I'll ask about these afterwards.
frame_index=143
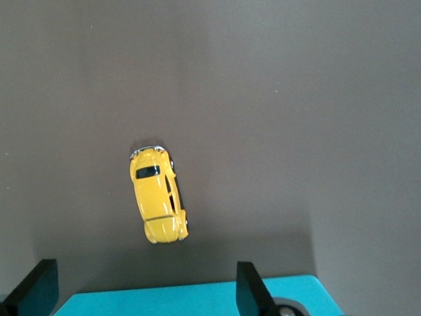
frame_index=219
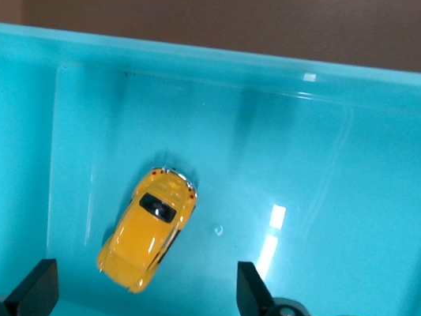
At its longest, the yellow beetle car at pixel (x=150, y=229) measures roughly 9.7 cm.
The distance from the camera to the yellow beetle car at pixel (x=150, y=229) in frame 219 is 21.5 cm.
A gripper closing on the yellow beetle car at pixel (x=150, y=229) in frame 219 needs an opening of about 4.1 cm.
